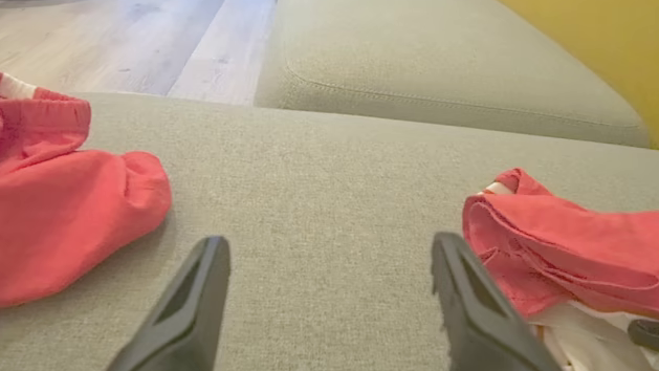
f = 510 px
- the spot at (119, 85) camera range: 138.1 centimetres
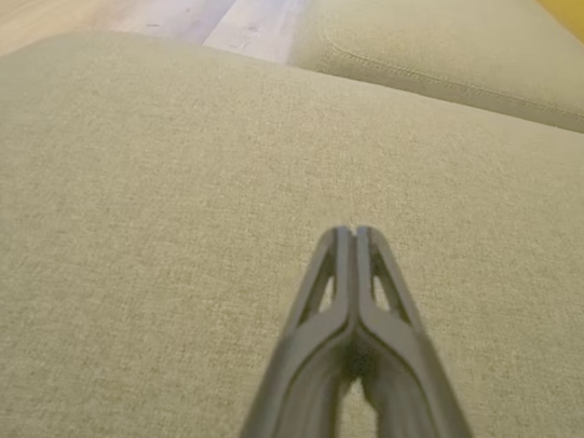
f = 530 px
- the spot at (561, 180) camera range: 39.5 centimetres
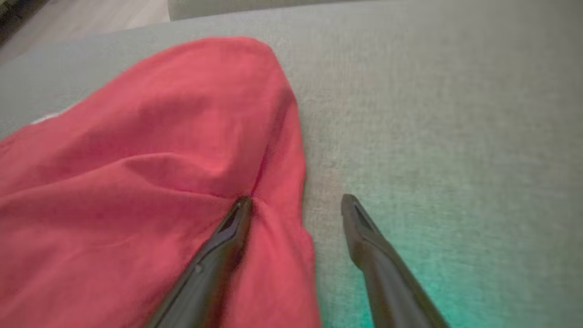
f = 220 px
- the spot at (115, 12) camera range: 131.5 centimetres
